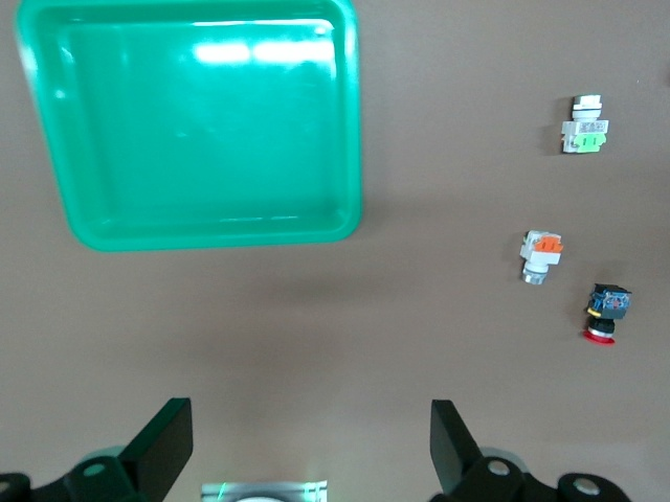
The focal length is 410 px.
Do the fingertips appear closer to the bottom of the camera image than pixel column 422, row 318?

yes

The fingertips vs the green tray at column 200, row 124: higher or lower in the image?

lower

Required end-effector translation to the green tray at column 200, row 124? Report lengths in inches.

5.7 in to the left, 7.2 in up, 12.0 in forward

